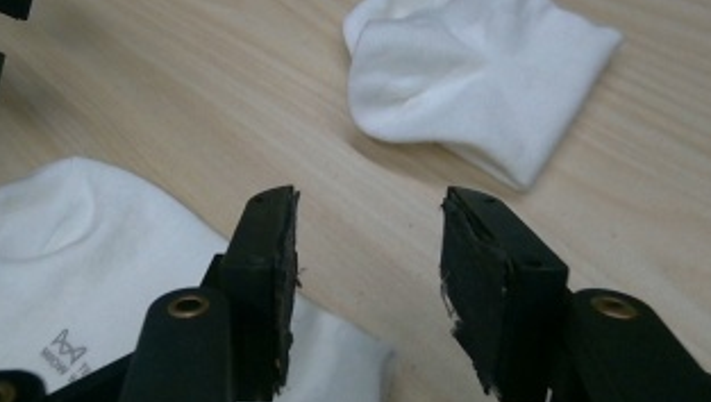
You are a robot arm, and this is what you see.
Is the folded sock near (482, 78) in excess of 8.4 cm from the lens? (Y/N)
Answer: Y
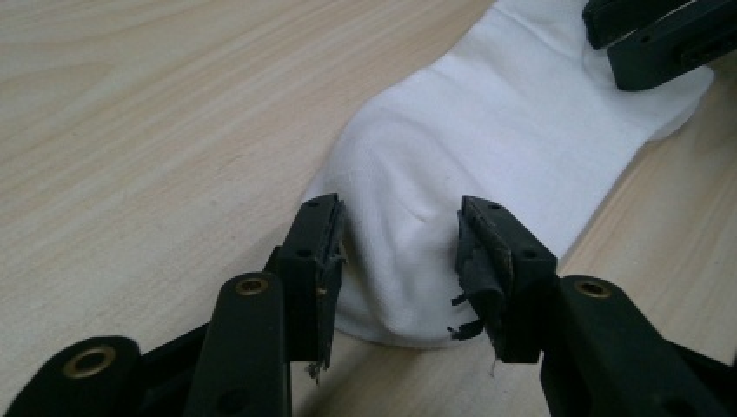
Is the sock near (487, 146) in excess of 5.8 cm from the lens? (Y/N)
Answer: Y
